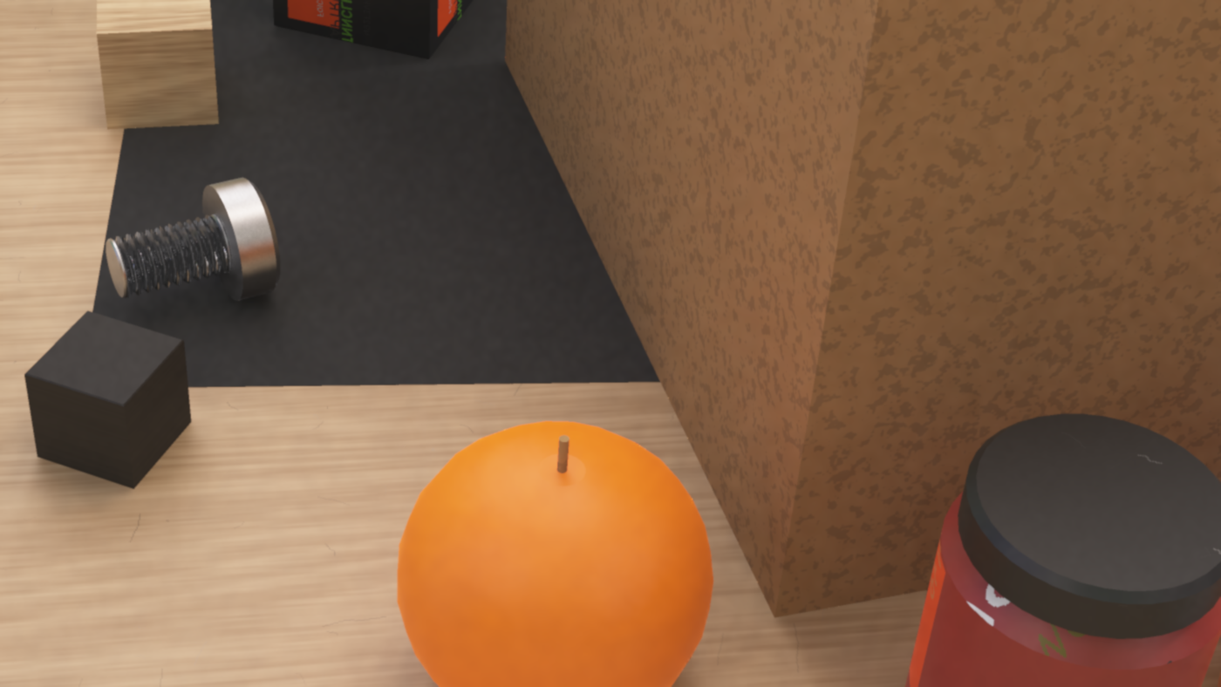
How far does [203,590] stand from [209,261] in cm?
12.7

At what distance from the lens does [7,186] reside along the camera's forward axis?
0.687 metres

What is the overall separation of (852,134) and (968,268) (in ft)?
0.184

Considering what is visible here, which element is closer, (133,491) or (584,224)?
(133,491)

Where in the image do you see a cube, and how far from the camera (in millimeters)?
[157, 63], 705 millimeters

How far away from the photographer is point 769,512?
1.785ft

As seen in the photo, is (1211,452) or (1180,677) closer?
(1180,677)

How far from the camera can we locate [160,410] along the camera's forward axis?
0.578 metres

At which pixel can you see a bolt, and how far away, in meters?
(204,247), 0.626 meters

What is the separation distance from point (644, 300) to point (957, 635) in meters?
0.202

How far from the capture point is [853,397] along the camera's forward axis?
506 millimetres

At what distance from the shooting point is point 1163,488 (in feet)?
1.499

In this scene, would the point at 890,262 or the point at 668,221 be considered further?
the point at 668,221

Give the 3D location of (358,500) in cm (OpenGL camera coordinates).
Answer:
(-7.3, -4.6, -57.8)

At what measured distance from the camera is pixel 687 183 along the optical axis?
22.61 inches

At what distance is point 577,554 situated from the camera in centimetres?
47.1

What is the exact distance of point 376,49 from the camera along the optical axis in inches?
30.40

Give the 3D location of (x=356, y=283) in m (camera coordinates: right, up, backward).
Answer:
(-0.084, 0.020, -0.657)

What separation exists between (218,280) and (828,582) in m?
0.232
